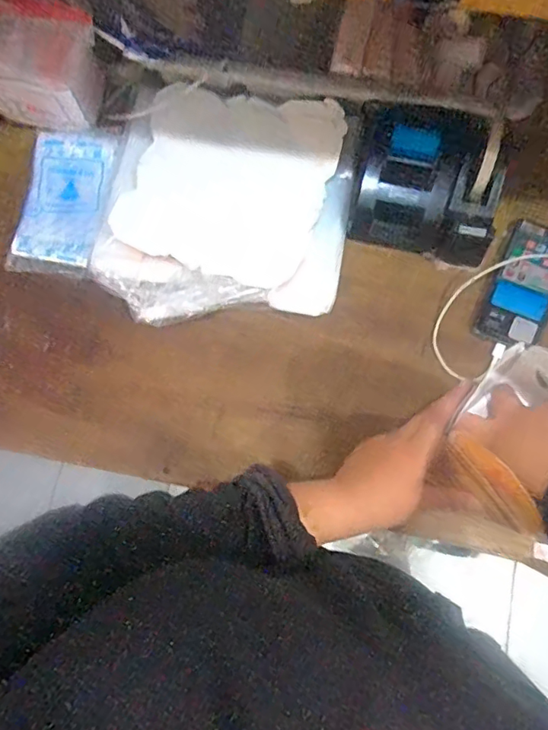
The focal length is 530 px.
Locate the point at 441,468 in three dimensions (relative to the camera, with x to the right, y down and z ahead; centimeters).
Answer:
(13.8, 8.5, 43.8)

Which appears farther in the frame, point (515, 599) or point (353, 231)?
point (515, 599)

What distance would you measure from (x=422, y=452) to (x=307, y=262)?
29.9cm

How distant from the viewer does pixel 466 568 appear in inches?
50.35

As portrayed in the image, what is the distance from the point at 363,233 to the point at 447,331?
15.9 centimetres

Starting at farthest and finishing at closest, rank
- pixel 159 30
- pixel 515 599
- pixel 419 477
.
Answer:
1. pixel 515 599
2. pixel 159 30
3. pixel 419 477

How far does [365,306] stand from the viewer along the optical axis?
2.151ft

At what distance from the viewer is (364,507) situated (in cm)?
44.0

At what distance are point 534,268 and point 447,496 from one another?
0.352 metres

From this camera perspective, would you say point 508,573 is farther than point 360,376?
Yes

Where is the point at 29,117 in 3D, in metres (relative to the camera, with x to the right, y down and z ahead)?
(-0.305, -0.309, 0.660)

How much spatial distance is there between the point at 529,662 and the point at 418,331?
0.952 metres

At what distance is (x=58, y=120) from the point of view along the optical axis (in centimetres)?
67.5

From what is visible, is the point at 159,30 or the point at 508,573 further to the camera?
the point at 508,573

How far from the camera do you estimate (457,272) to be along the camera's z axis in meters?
0.654

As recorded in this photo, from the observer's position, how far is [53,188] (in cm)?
68.2

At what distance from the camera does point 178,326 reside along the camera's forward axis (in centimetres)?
63.9

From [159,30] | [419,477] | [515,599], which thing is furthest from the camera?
[515,599]

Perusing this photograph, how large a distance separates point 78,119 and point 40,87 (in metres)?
0.062

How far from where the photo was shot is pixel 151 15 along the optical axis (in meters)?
0.589

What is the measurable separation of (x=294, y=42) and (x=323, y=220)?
0.210 m

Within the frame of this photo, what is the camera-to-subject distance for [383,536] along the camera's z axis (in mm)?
999

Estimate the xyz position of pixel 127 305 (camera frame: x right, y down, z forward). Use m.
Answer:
(-0.179, -0.073, 0.647)
